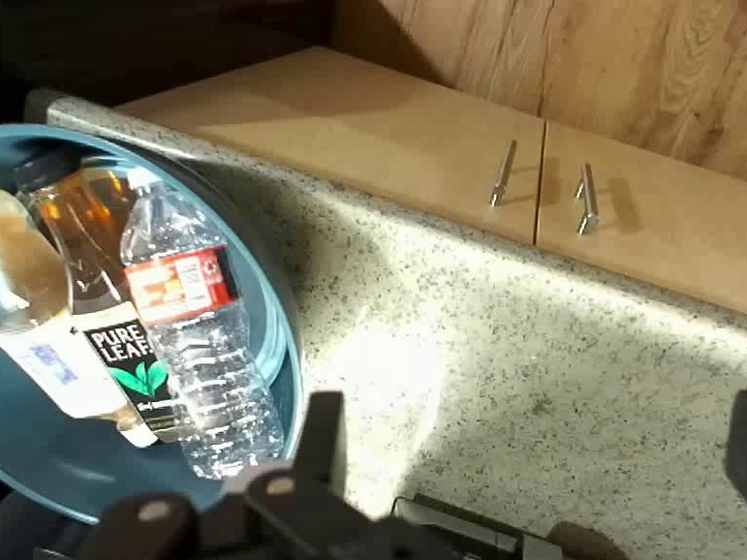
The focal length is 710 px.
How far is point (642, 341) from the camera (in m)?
0.527
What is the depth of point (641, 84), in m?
1.219
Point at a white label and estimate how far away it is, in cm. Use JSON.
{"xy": [53, 355], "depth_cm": 49.6}
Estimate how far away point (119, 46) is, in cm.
63.0
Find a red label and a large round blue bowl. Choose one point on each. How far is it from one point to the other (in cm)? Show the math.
Red label: at (183, 287), depth ≈ 42.7 cm
Large round blue bowl: at (58, 456), depth ≈ 56.8 cm
Gap in the image plane ≈ 19.0 cm
Depth gap = 56.8 - 42.7 = 14.1 cm
Straight-line distance = √(gap in the image plane² + depth gap²) = √(19.0² + 14.1²) = 23.7 cm
